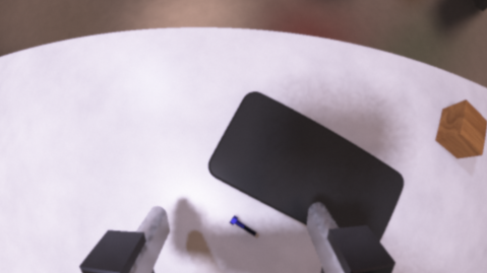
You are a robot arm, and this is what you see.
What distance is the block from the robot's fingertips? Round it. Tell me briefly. roughly 8 inches
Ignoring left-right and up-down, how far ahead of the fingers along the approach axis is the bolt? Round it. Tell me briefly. I'd say 1 inch.
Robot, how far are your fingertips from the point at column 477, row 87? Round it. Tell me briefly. roughly 12 inches
